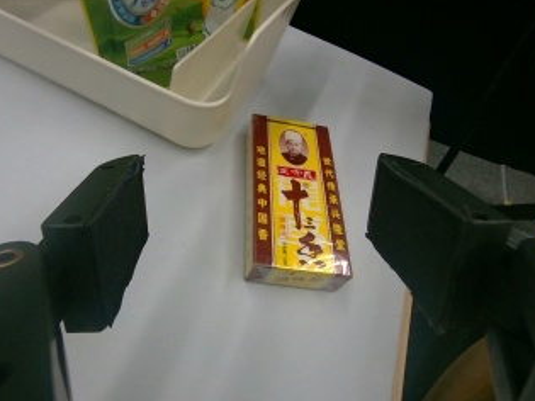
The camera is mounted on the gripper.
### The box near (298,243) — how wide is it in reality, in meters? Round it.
0.06

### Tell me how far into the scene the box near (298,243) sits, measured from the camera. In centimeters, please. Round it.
21

